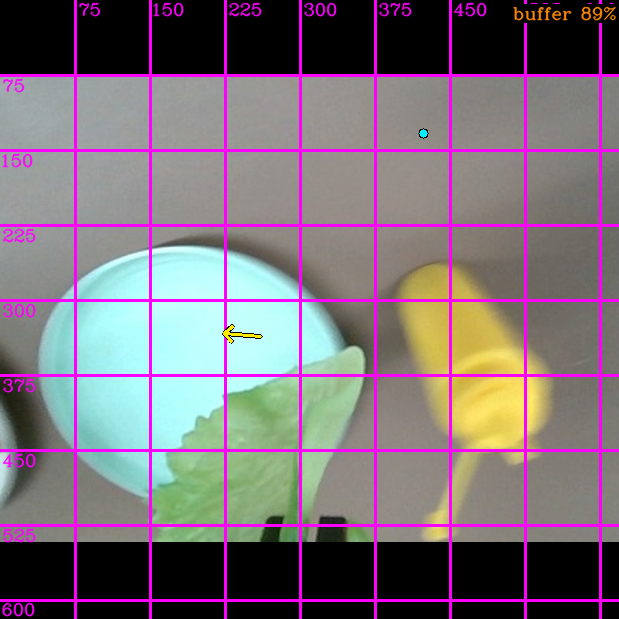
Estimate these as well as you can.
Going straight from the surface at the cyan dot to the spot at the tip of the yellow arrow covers 18.0 cm.
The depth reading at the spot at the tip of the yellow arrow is 40.3 cm.
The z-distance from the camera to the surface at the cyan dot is 34.8 cm.
